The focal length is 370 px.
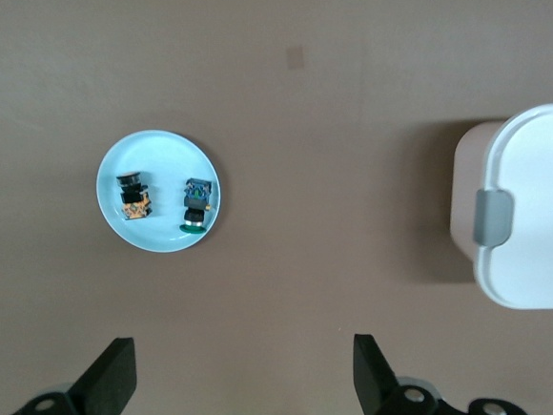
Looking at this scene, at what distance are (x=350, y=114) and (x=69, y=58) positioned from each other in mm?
410

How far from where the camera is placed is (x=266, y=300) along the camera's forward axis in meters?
0.610

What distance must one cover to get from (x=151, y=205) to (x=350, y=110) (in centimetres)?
33.1

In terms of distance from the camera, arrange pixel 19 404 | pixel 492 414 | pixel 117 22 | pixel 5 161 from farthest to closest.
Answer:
pixel 19 404, pixel 5 161, pixel 117 22, pixel 492 414

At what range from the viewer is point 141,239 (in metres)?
0.576

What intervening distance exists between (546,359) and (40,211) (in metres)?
0.873

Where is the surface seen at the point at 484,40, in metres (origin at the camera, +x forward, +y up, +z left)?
(0.508, 0.230, -0.287)

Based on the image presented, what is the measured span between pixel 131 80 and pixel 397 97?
38.2 centimetres

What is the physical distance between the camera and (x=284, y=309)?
61.3cm

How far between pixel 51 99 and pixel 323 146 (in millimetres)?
406

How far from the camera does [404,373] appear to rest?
644mm

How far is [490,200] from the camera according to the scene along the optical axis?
40.8 centimetres

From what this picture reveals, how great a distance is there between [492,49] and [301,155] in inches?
11.85

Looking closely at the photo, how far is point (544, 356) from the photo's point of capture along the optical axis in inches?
24.97

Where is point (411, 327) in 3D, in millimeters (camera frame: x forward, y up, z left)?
(621, -201, -226)

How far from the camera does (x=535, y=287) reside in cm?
43.4

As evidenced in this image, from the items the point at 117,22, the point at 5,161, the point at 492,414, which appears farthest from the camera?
the point at 5,161

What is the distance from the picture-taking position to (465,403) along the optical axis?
658mm

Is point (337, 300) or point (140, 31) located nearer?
point (140, 31)

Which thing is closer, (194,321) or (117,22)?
(117,22)

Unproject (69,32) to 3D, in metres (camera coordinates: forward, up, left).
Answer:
(0.506, 0.245, 0.291)

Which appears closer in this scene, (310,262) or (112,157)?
(112,157)

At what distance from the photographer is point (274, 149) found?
0.547 meters
